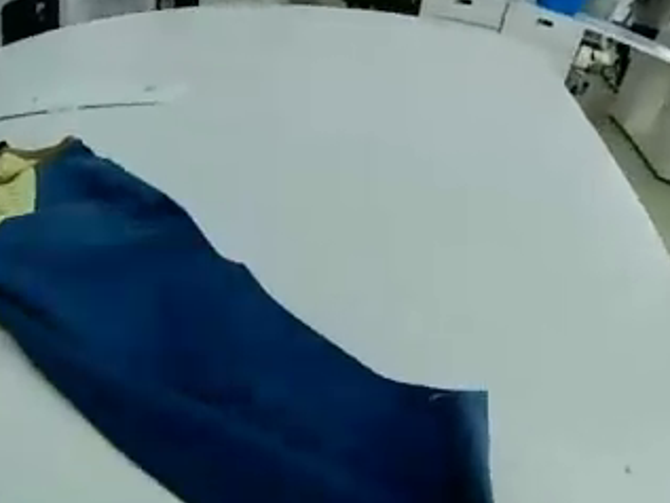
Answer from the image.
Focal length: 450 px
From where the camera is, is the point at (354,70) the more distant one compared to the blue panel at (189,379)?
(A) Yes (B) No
A

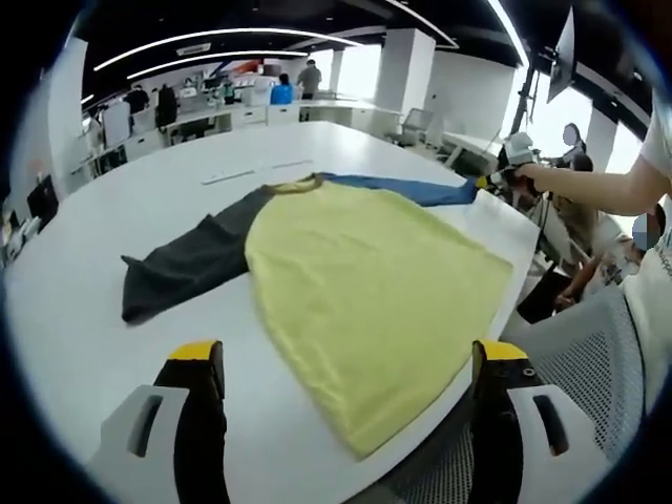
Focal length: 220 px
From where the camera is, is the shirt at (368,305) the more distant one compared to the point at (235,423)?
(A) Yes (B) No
A

